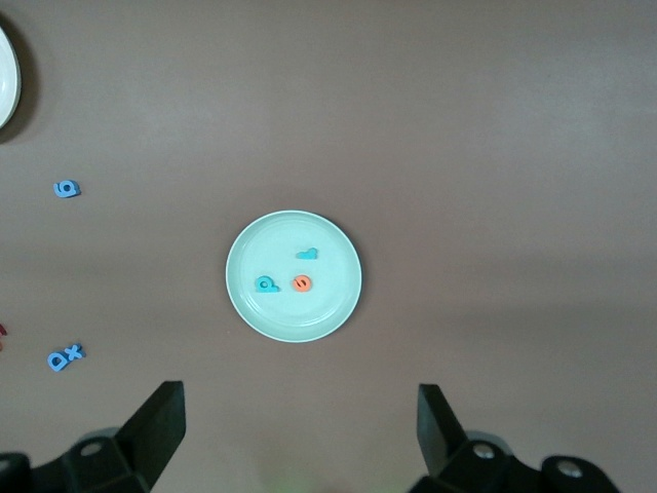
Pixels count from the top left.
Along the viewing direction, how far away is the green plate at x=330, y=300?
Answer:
59.8 cm
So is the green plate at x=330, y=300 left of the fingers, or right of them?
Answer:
right
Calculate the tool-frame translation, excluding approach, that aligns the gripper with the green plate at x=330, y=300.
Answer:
right 1.3 cm; down 6.9 cm
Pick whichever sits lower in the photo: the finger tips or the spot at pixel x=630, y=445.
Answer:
the spot at pixel x=630, y=445
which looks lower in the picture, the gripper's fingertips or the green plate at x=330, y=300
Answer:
the gripper's fingertips
